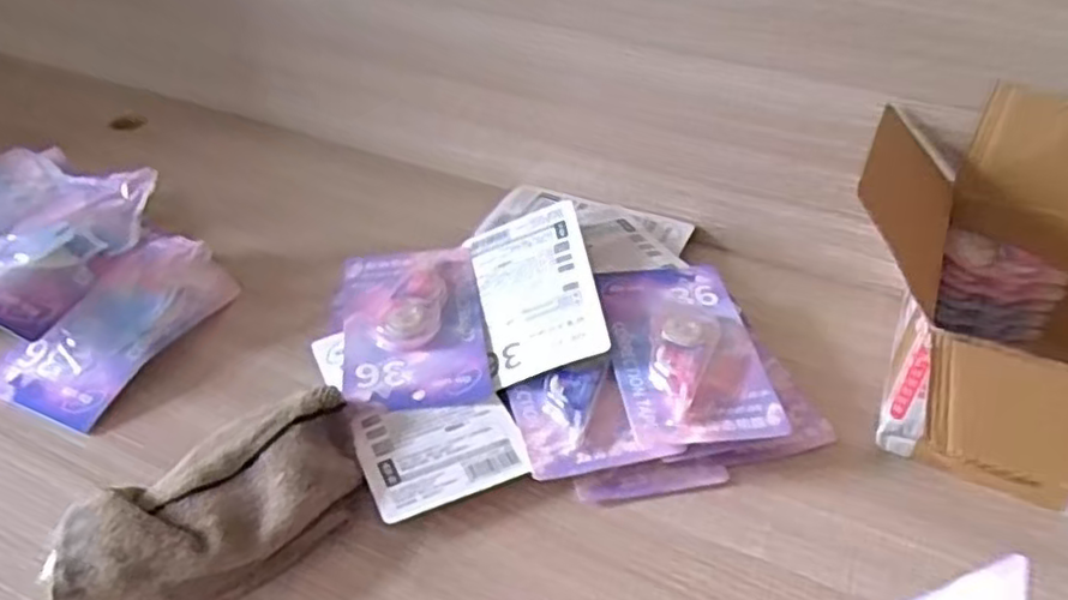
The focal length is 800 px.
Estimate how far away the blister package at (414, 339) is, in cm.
56.3
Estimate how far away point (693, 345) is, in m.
0.52
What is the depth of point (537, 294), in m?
0.56
